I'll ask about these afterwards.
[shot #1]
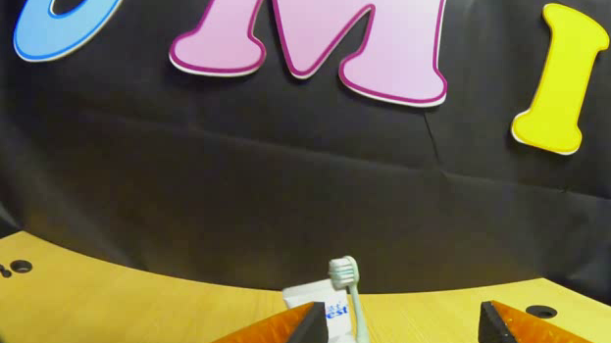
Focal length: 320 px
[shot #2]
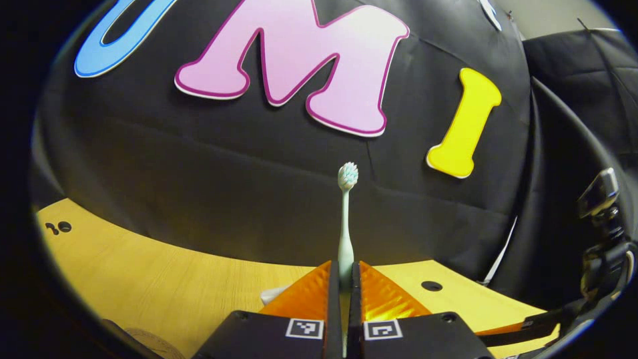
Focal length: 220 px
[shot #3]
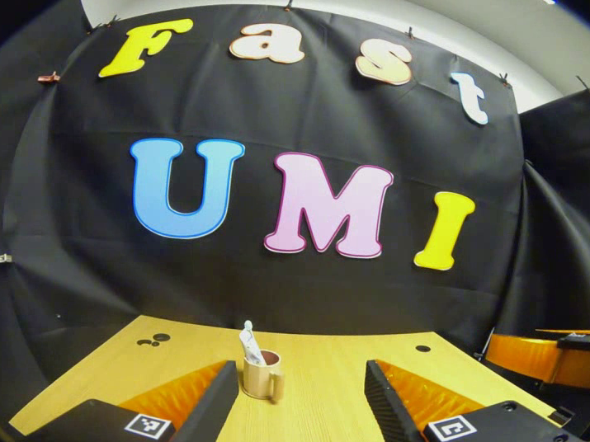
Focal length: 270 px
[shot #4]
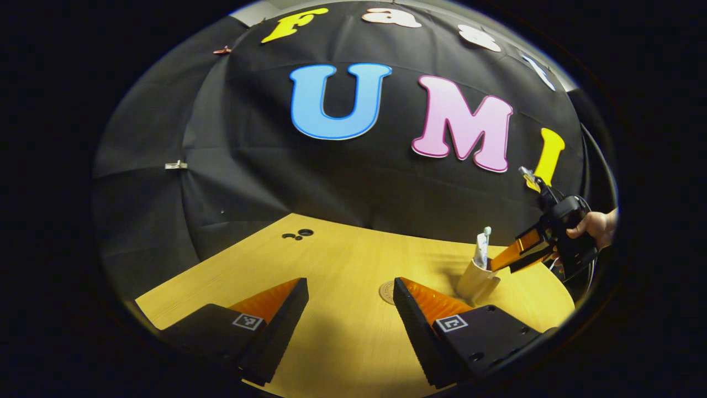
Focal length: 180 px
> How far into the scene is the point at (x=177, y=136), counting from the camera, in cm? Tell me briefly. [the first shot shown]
37.8 cm from the camera.
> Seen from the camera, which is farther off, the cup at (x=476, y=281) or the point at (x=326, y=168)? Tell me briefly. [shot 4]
The point at (x=326, y=168).
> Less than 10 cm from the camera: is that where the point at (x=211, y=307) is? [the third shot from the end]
No
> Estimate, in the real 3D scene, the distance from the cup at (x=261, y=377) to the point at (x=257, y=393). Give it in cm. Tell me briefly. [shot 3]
Close to 6.1 cm.
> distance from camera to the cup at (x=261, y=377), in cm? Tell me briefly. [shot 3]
Looks like 41.7 cm.
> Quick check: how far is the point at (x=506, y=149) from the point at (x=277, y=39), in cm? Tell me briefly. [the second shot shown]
About 69.1 cm, straight-line.
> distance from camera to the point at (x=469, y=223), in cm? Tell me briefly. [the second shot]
I'd say 49.5 cm.
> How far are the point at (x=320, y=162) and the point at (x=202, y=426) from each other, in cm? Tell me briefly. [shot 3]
I'd say 73.4 cm.
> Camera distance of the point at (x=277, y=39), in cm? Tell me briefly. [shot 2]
Its depth is about 26.8 cm.
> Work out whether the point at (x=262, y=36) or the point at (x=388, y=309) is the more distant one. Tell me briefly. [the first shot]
the point at (x=388, y=309)
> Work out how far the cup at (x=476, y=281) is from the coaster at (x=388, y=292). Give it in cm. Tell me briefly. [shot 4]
19.0 cm
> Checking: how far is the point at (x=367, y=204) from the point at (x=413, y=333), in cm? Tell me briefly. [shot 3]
Close to 57.4 cm.
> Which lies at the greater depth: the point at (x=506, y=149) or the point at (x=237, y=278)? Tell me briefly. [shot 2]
The point at (x=506, y=149) is further.
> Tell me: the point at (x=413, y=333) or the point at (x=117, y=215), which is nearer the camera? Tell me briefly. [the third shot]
The point at (x=117, y=215) is closest.
